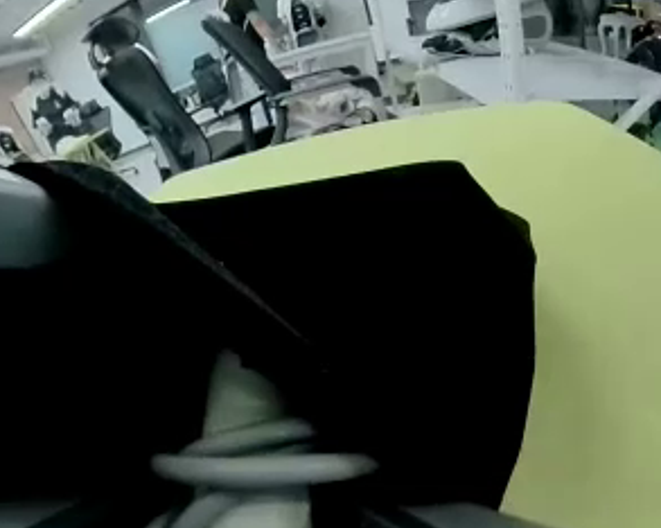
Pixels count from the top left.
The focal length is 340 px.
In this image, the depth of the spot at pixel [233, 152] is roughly 145.2 cm.
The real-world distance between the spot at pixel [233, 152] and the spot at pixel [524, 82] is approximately 115.3 cm.
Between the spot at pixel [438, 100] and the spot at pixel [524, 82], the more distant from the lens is the spot at pixel [438, 100].
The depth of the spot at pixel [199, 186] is 46.8 cm.
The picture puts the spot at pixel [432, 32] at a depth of 116.1 cm.
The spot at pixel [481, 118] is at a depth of 42.7 cm.
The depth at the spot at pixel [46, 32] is 387.8 cm.
